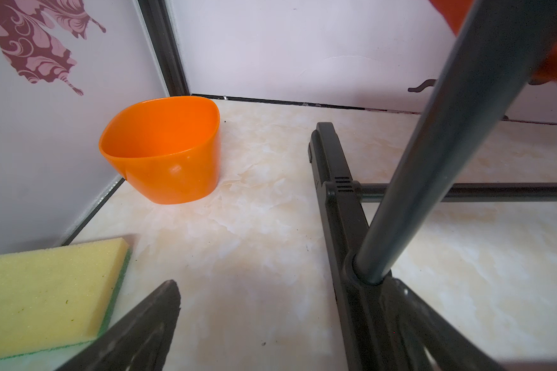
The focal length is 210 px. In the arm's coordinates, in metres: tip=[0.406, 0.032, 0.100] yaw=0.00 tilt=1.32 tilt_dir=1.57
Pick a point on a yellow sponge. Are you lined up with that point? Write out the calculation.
Yellow sponge: at (44, 295)
Where the gripper would land if it went straight down: (278, 346)
Gap right in the image ≈ -0.171 m
Gap up in the image ≈ 0.024 m
Image right, in the arm's axes = (cos(yaw), sin(yaw)) = (cos(0.00), sin(0.00)) = (1.000, 0.000)
Image up, in the arm's axes = (-sin(yaw), cos(yaw)) = (0.000, 1.000)
Move = gap right × image right + gap up × image up = -0.171 × (1.000, 0.000) + 0.024 × (0.000, 1.000) = (-0.171, 0.024) m
Goal = tip + move = (0.406, 0.032) + (-0.171, 0.024) = (0.235, 0.056) m
Length of the move = √((-0.171)² + 0.024²) = 0.173 m
Lined up (within 0.02 m)? 0.173 ≥ 0.02, so no
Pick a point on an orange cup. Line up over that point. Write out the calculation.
Orange cup: at (158, 143)
Where the gripper would land if it went straight down: (278, 346)
Gap right in the image ≈ -0.154 m
Gap up in the image ≈ 0.195 m
Image right, in the arm's axes = (cos(yaw), sin(yaw)) = (cos(0.00), sin(0.00)) = (1.000, 0.000)
Image up, in the arm's axes = (-sin(yaw), cos(yaw)) = (0.000, 1.000)
Move = gap right × image right + gap up × image up = -0.154 × (1.000, 0.000) + 0.195 × (0.000, 1.000) = (-0.154, 0.195) m
Goal = tip + move = (0.406, 0.032) + (-0.154, 0.195) = (0.252, 0.227) m
Length of the move = √((-0.154)² + 0.195²) = 0.248 m
Lined up already (within 0.02 m)? 0.248 ≥ 0.02, so no
